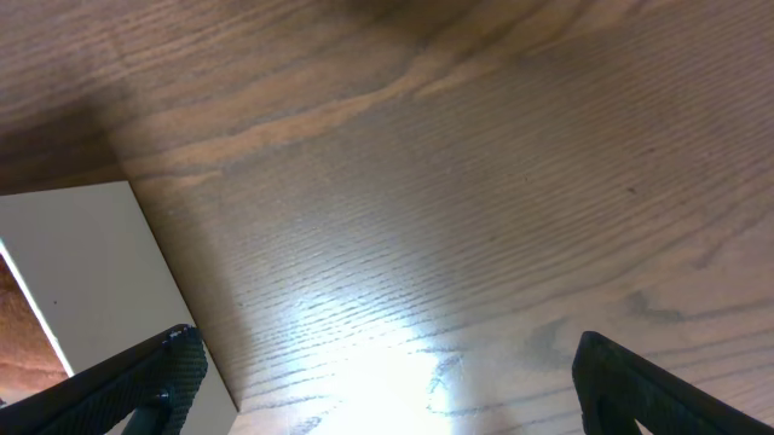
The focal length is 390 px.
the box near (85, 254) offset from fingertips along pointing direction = 10.4cm
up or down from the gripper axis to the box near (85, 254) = Down
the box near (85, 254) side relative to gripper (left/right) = Left
